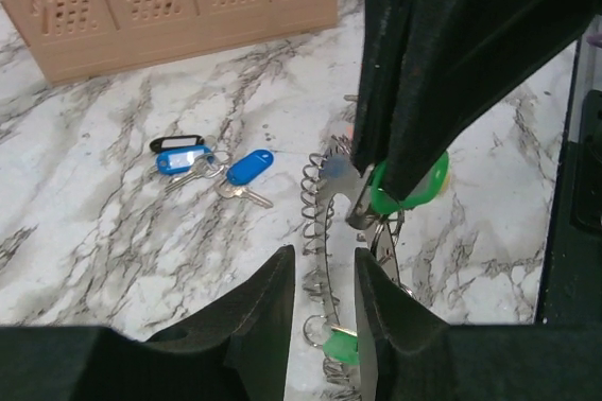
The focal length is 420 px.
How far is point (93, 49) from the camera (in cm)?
41.6
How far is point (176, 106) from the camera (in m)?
0.417
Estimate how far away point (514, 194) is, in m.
0.369
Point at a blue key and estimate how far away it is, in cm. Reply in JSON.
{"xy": [241, 173], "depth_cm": 36.1}
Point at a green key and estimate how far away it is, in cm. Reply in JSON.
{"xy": [378, 194], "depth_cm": 13.0}
